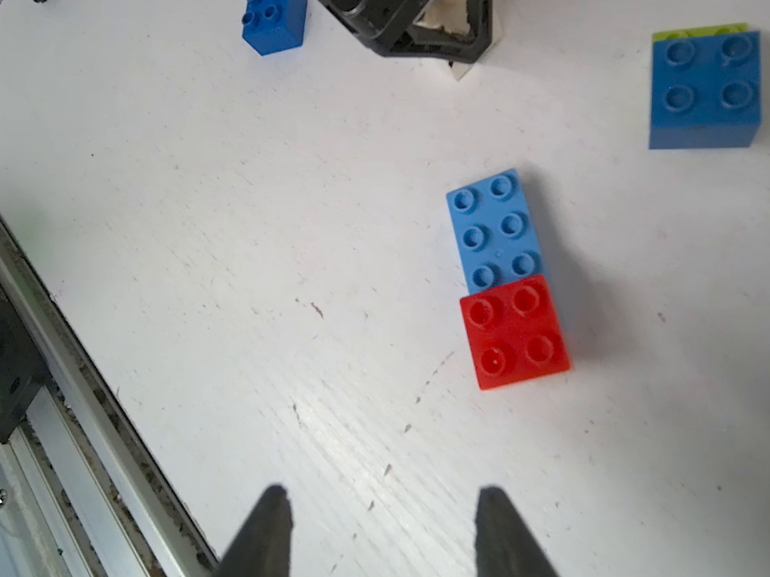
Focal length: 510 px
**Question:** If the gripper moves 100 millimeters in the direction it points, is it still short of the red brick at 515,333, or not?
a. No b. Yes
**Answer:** a. No

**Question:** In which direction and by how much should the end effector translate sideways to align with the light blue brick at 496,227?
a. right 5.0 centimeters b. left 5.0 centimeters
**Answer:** a. right 5.0 centimeters

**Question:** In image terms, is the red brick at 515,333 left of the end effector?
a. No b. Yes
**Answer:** a. No

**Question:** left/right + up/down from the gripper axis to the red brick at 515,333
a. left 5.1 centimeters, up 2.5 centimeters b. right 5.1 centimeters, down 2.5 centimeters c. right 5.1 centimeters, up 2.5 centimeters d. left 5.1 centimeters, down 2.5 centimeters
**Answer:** b. right 5.1 centimeters, down 2.5 centimeters

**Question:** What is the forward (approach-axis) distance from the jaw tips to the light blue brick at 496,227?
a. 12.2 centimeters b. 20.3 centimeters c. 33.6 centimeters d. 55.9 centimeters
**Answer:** a. 12.2 centimeters

